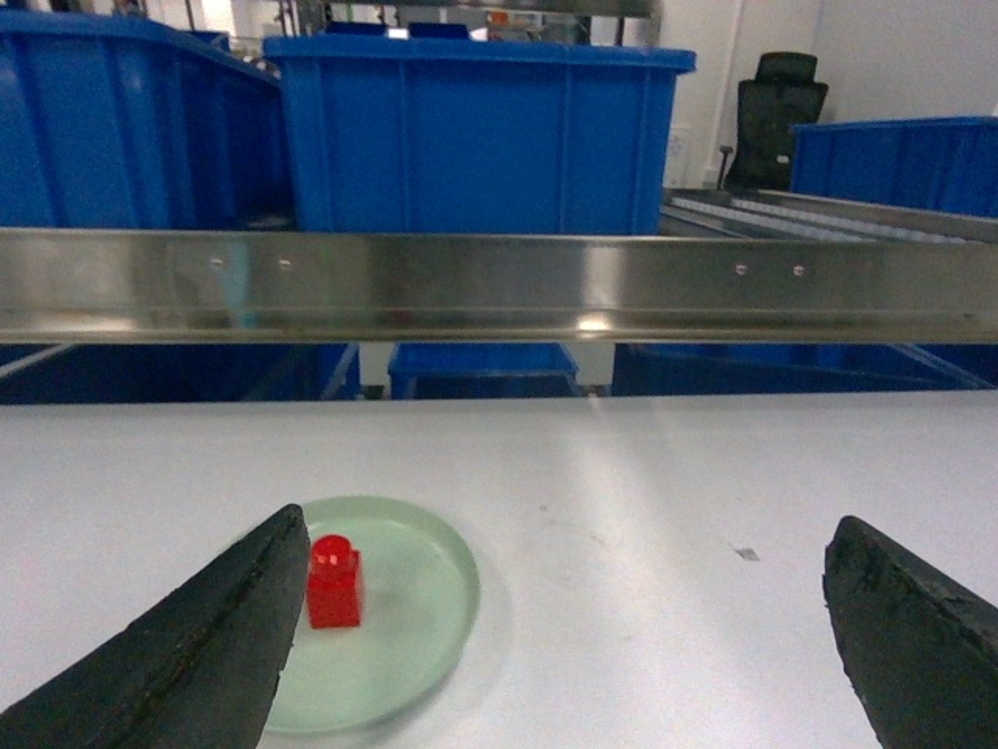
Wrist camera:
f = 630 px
Input: What would it take, sideways and vertically, for the arm to point at the green plate at [348, 678]? Use m. Answer in JSON. Positive means right and down.
Output: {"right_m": -0.106, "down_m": 0.254}
Input: If the end effector wanted to touch the red block at [334, 593], how should it shift along each of its own axes? Use m. Answer in JSON. Use signs: + is right and down and forward.
Output: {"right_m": -0.118, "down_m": 0.222, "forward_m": 0.184}
Input: If we only count the gripper's forward direction, how far is the green plate at [348, 678] from the fingertips? Use m. Answer in JSON.
Output: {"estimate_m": 0.150}
